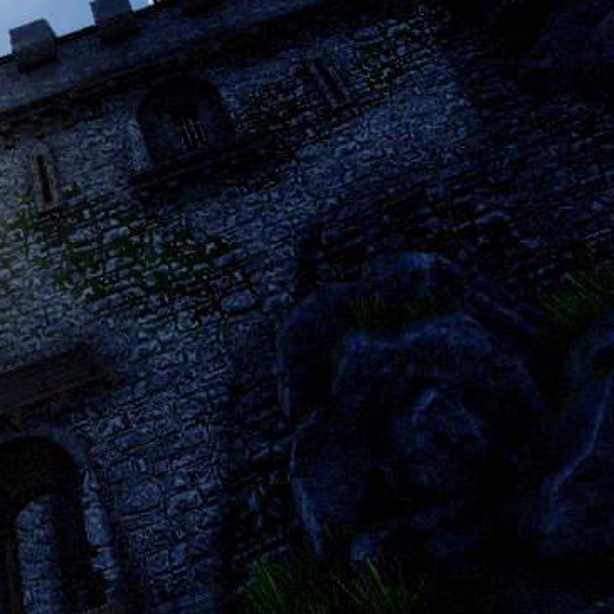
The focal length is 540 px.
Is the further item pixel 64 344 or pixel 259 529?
pixel 64 344

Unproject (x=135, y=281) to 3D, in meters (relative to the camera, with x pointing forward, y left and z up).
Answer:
(13.94, 4.59, 0.69)

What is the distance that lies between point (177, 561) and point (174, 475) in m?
1.60

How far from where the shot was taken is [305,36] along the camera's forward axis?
16959mm

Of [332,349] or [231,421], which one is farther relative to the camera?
[231,421]

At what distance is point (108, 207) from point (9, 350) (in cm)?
468

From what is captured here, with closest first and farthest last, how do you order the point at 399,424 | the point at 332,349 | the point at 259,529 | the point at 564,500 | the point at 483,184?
the point at 564,500 → the point at 399,424 → the point at 332,349 → the point at 259,529 → the point at 483,184

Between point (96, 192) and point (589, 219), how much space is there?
1289 centimetres

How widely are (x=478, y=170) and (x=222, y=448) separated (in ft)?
31.2

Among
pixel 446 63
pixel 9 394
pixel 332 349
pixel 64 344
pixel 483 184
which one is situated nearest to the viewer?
pixel 332 349

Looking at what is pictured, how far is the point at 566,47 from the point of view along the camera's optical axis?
51.0ft

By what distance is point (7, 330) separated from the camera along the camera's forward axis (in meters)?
13.5

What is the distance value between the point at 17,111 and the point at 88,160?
3.25m

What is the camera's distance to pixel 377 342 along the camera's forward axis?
31.1 feet

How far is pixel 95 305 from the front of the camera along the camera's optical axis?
45.0 ft

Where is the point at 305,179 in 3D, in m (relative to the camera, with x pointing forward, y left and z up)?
(15.02, 0.07, 3.66)

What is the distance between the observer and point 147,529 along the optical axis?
12022mm

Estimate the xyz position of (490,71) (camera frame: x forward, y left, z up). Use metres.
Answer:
(16.09, -5.40, 7.07)

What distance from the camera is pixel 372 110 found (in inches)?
624

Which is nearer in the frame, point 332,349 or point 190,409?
point 332,349

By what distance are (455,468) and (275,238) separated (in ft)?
25.1

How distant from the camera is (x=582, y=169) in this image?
14.5 metres

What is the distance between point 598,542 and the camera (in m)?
7.41
